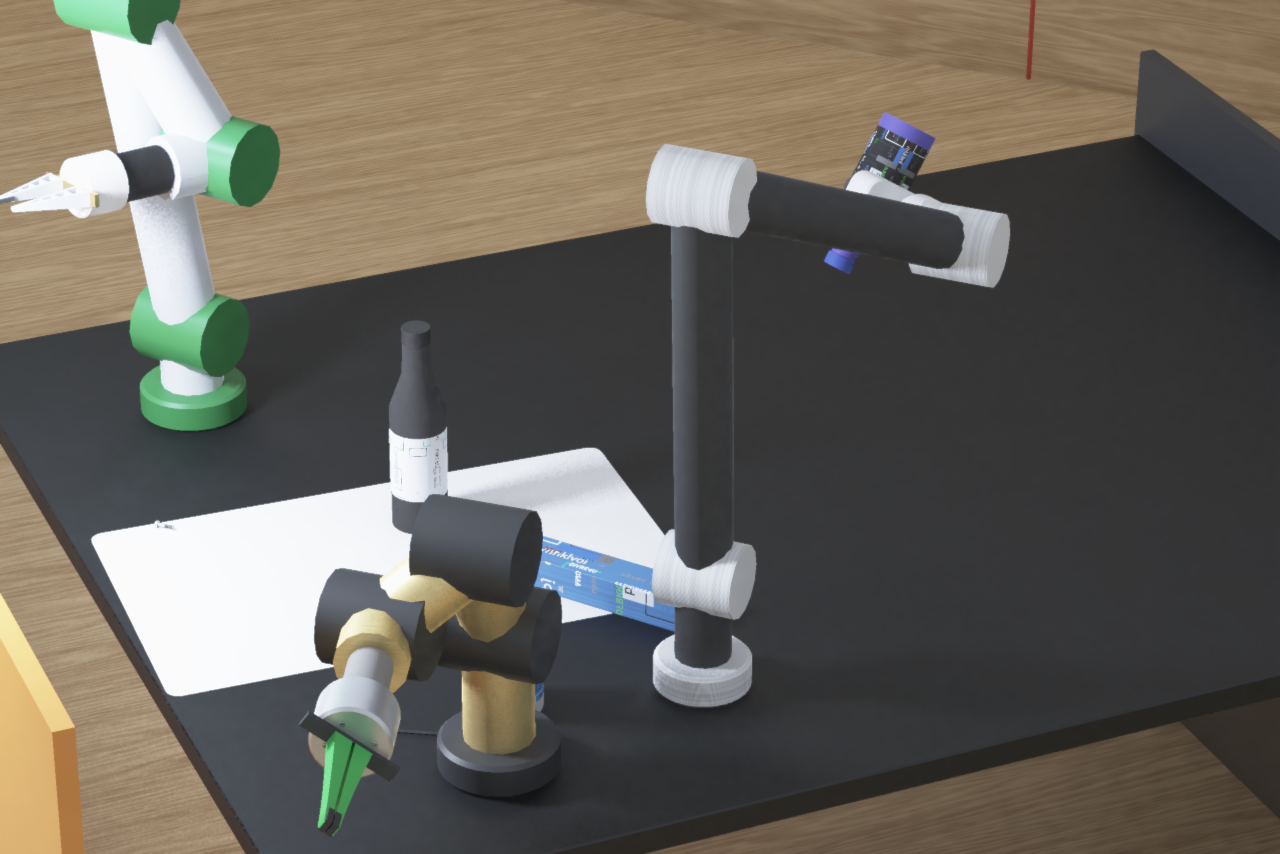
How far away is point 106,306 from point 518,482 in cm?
221.3

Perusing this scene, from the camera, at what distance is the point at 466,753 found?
360.7cm

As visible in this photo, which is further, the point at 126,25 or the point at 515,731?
the point at 126,25

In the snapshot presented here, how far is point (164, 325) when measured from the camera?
4188mm

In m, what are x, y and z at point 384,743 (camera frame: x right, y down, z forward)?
(-0.222, 0.275, 3.327)

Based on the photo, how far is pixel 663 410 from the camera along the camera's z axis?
4.279 metres

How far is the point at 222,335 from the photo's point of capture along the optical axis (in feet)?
13.776

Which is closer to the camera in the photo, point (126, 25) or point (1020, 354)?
point (126, 25)

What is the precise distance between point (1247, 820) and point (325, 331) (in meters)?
1.399

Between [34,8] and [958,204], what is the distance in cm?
302.9

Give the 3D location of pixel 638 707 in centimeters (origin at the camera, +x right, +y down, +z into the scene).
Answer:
(-0.1, 27.5, 374.3)

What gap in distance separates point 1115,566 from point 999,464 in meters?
0.240

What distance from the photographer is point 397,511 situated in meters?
4.031

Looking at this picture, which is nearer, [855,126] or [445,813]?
[445,813]

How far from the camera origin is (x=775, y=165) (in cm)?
670.0

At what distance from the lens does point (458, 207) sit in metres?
6.541

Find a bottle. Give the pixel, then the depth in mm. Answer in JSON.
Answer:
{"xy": [416, 430], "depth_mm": 3972}

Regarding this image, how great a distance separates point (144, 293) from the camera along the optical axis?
421.3 cm
